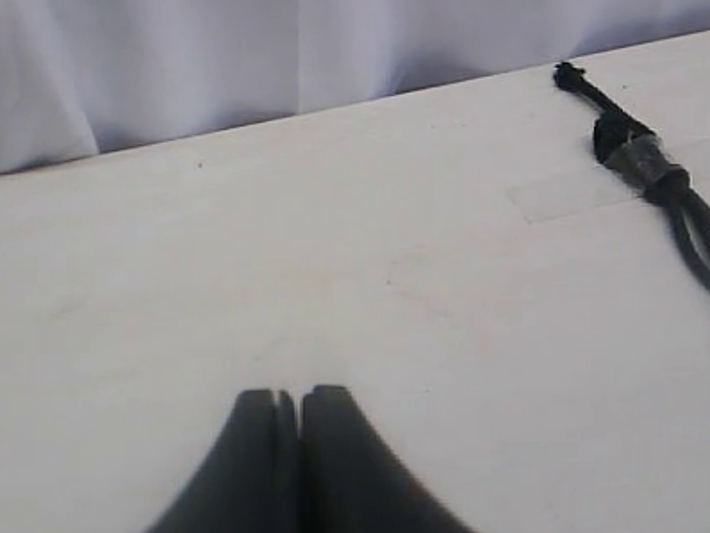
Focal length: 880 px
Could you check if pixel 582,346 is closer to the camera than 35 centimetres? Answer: No.
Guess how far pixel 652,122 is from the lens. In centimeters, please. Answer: About 56.2 centimetres.
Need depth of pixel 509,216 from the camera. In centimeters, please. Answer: About 50.9 centimetres.
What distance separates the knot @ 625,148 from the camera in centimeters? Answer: About 52.6 centimetres.
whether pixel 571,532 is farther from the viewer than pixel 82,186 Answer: No.
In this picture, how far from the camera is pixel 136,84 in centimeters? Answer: About 52.5 centimetres.
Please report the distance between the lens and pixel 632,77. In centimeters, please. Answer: About 59.3 centimetres.
